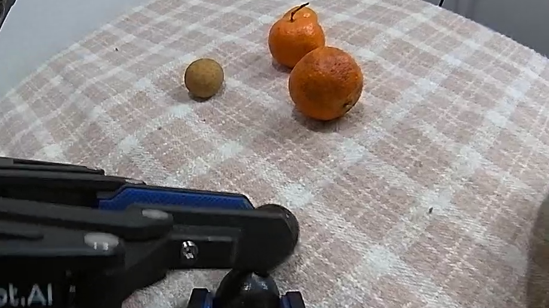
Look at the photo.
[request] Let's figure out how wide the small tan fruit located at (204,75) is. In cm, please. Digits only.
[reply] 2.5
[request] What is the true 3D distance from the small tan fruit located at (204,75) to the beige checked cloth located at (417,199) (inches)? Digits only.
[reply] 5.6
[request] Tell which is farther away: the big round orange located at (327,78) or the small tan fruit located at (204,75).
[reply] small tan fruit
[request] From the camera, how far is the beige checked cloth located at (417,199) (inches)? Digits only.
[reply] 6.0
